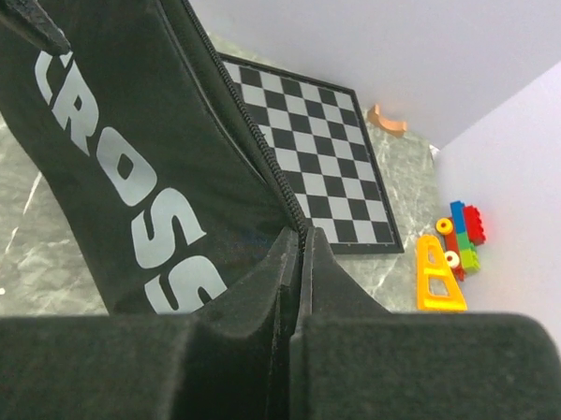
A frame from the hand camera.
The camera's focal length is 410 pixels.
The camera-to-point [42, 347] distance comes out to 0.03 m.
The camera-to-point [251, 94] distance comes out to 0.65 m.
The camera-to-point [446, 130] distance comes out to 0.76 m.
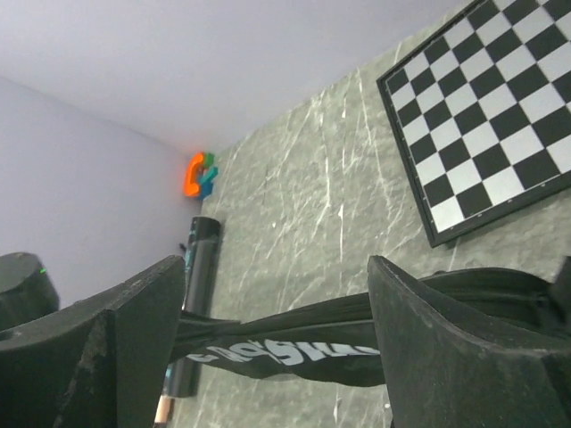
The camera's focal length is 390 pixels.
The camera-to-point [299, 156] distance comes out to 0.79 m.
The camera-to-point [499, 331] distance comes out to 0.07 m.
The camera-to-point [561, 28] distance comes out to 0.44 m.
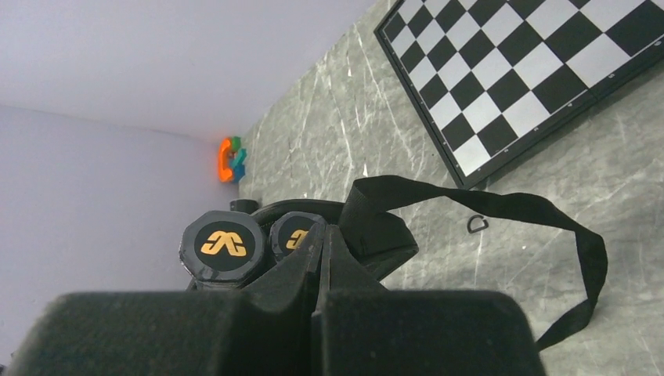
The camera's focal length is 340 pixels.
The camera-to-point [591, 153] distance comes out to 0.32 m.
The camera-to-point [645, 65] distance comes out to 0.28 m.
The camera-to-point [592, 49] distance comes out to 0.31 m.
